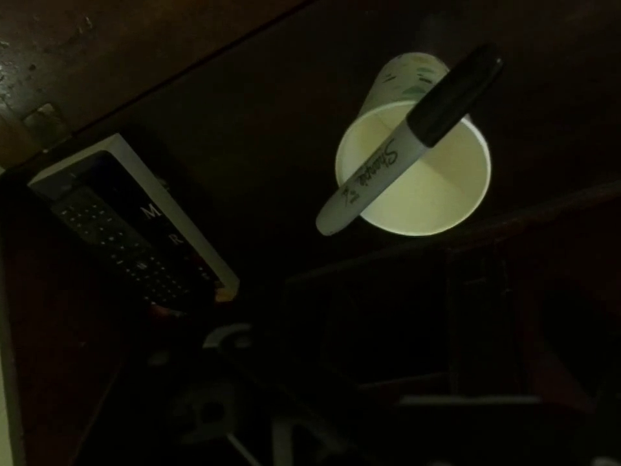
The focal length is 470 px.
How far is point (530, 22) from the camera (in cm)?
30.9
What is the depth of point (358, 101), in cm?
36.2
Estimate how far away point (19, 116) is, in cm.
41.7
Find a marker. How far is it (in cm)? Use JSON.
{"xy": [440, 110], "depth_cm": 22.2}
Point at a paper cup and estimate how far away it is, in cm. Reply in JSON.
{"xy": [434, 195], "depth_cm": 28.9}
